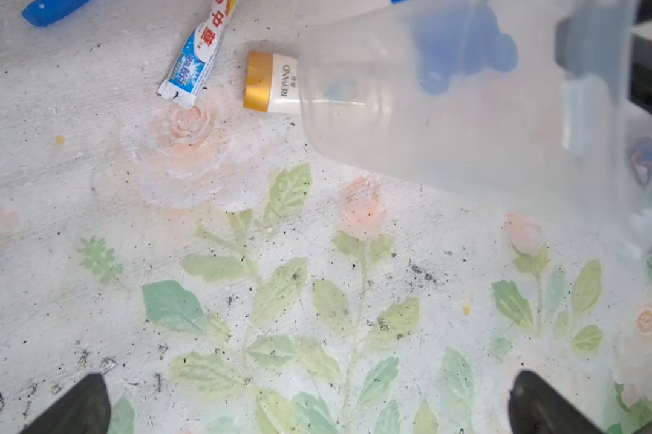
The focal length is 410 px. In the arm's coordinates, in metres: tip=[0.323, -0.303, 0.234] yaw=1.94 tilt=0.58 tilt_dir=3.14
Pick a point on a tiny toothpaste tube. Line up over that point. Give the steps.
Tiny toothpaste tube: at (192, 67)
Where the gripper would land: (246, 259)
Offset right in the image ≈ -0.042 m
Offset up in the image ≈ 0.136 m
Image right, in the arm's axes = (cos(yaw), sin(yaw)) = (cos(1.94), sin(1.94)) = (-0.361, 0.933)
Image up, in the arm's axes = (-sin(yaw), cos(yaw)) = (-0.933, -0.361)
Move = offset right × image right + offset up × image up = -0.042 × (-0.361, 0.933) + 0.136 × (-0.933, -0.361) = (-0.112, -0.088) m
New position = tip + move = (0.323, -0.303) + (-0.112, -0.088) = (0.211, -0.391) m
Distance to move = √((-0.112)² + (-0.088)²) = 0.142 m
Lined up before moving (within 0.02 m)? 0.142 ≥ 0.02, so no
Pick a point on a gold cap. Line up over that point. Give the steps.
Gold cap: at (260, 62)
Where the gripper would land: (246, 259)
Offset right in the image ≈ 0.008 m
Offset up in the image ≈ 0.140 m
Image right, in the arm's axes = (cos(yaw), sin(yaw)) = (cos(1.94), sin(1.94)) = (-0.361, 0.933)
Image up, in the arm's axes = (-sin(yaw), cos(yaw)) = (-0.933, -0.361)
Move = offset right × image right + offset up × image up = 0.008 × (-0.361, 0.933) + 0.140 × (-0.933, -0.361) = (-0.134, -0.043) m
New position = tip + move = (0.323, -0.303) + (-0.134, -0.043) = (0.189, -0.346) m
Distance to move = √((-0.134)² + (-0.043)²) = 0.141 m
Lined up before moving (within 0.02 m)? 0.141 ≥ 0.02, so no
